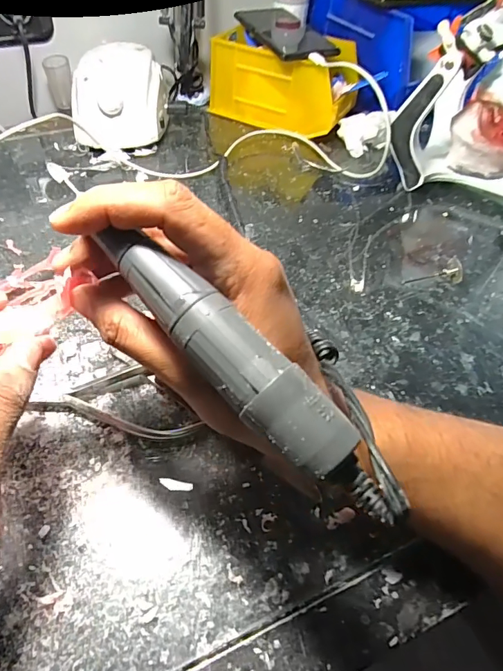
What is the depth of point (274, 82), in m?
0.509
